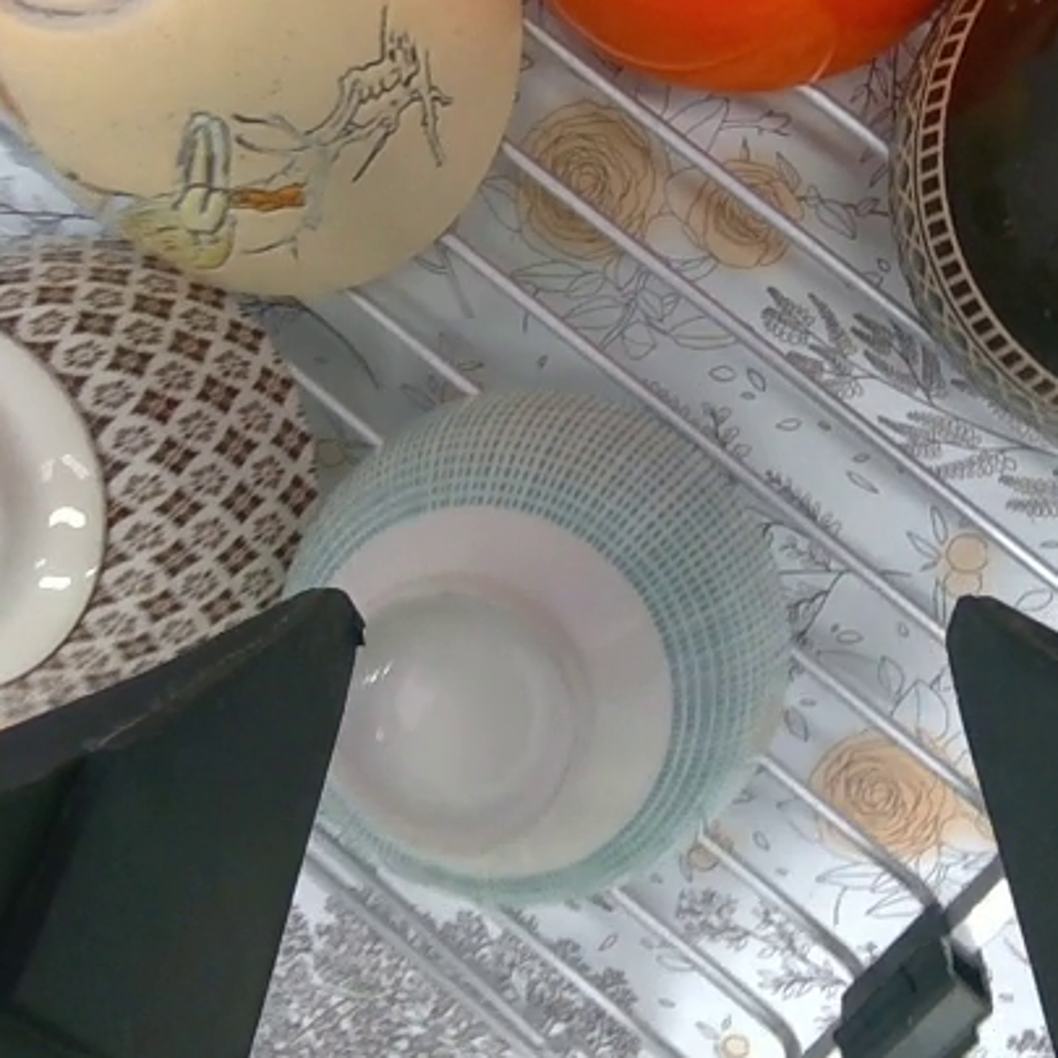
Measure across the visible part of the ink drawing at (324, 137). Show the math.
Actual span: about 6.3 cm
Edges: (132, 237), (436, 80)
Span in the image = sqrt((436 - 132)^2 + (237 - 80)^2) = 342 px
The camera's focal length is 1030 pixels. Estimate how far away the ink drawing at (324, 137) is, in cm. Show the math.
Distance = focal length * actual span / span in the image = 1030 * 6.3 / 342 = 19.0 cm
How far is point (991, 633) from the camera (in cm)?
13.3
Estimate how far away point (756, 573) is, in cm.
20.4
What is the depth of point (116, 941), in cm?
8.8
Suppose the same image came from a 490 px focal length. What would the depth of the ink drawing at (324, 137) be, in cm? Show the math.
Distance = focal length * actual span / span in the image = 490 * 6.3 / 342 = 9.0 cm
